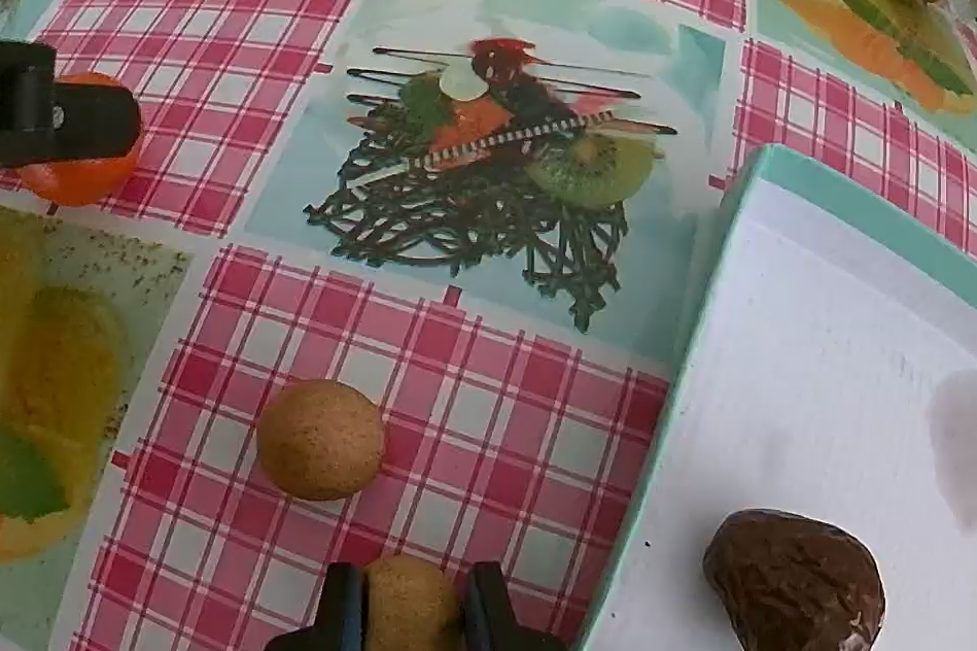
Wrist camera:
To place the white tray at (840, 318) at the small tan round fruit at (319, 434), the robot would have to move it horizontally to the left in the image.
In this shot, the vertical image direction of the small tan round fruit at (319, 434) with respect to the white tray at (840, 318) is down.
